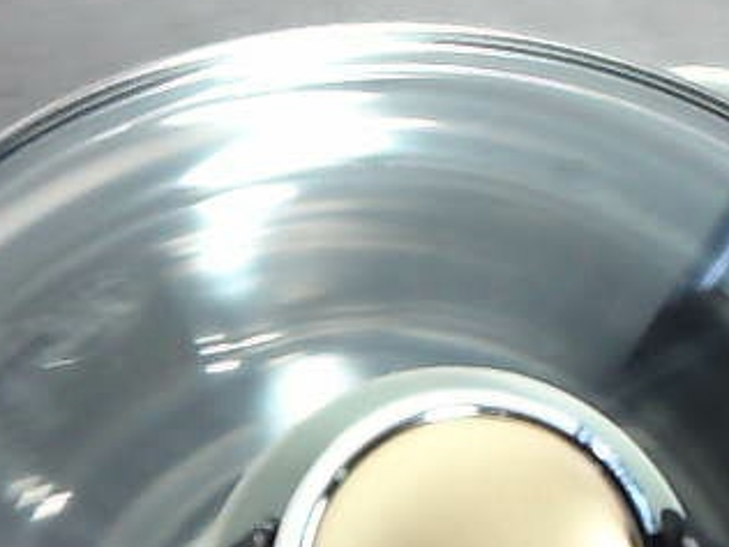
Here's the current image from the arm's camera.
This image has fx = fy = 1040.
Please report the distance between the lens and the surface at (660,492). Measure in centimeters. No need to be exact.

12 centimeters

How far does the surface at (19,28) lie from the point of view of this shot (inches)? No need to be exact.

16 inches

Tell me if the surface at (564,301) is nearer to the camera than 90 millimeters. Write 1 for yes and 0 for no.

0

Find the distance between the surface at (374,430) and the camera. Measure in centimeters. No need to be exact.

11 centimeters

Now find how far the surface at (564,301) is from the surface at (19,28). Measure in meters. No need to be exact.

0.28 meters

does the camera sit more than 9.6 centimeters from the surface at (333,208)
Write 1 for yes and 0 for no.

1

